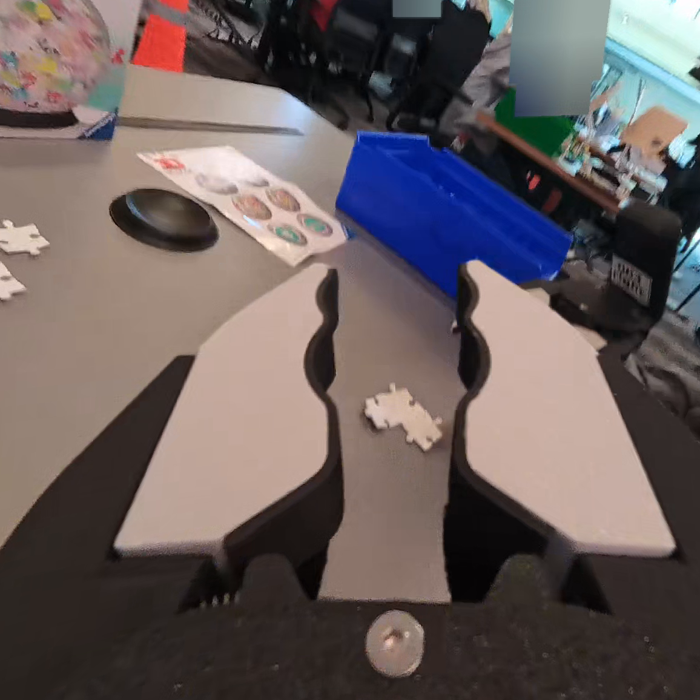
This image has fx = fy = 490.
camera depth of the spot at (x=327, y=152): 79 cm
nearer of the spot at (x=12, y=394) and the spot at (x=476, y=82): The spot at (x=12, y=394)
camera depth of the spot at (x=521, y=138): 171 cm
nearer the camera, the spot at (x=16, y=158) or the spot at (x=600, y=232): The spot at (x=16, y=158)
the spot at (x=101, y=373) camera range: 32 cm
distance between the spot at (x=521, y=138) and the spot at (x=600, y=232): 198 cm
